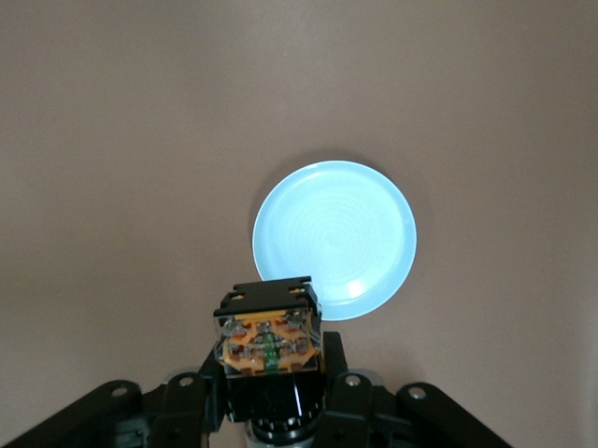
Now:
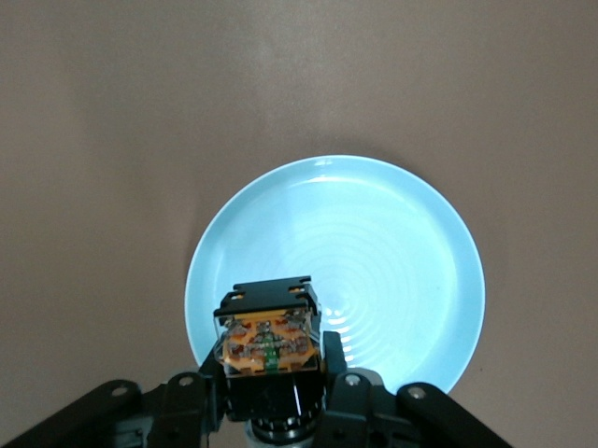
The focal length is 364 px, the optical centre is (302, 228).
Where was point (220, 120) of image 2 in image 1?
[261, 145]
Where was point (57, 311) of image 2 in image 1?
[179, 258]
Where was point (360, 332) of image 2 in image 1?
[348, 257]
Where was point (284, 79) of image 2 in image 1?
[294, 119]
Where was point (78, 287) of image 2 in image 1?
[190, 244]
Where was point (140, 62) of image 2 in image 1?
[214, 117]
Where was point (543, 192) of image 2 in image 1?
[448, 169]
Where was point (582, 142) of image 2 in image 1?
[469, 138]
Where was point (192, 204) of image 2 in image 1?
[248, 193]
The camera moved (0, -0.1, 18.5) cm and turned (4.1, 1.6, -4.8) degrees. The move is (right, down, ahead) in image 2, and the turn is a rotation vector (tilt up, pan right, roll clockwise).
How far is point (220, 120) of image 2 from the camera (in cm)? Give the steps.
Same point in image 1: (261, 145)
Lens distortion: small
With the camera's turn undone = (261, 145) rotated by (-4.1, -1.6, 4.8) degrees = (257, 168)
Disparity in y = 168 - 120 = 48 px
Pixels from centre = 168 - 228 = -60 px
Depth = (focal length × move down - pixels from centre × move ahead) / disparity = (364 × (-0.1) - (-60) × 18.5) / 48 = (-36.4 - (-1110)) / 48 = 1073.6 / 48 = 22.4 cm
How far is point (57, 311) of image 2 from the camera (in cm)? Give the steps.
Same point in image 1: (179, 258)
Lens distortion: small
With the camera's turn undone = (179, 258) rotated by (-4.1, -1.6, 4.8) degrees = (163, 274)
Disparity in x = 163 - 57 = 106 px
Pixels from centre = 163 - 302 = -139 px
Depth = (focal length × move right - pixels from centre × move ahead) / disparity = (364 × 0 - (-139) × 18.5) / 106 = (0 - (-2571.5)) / 106 = 2571.5 / 106 = 24.3 cm
